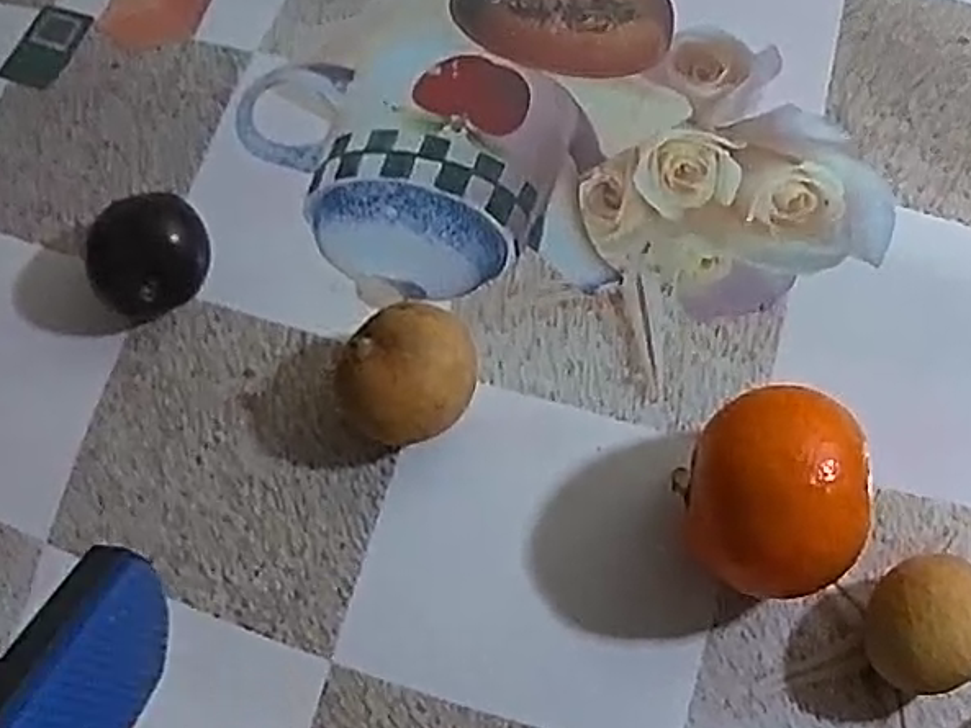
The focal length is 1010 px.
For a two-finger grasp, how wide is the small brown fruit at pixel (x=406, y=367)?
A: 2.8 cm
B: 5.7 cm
A: 2.8 cm
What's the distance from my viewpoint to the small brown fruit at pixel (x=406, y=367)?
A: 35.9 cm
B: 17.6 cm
B: 17.6 cm
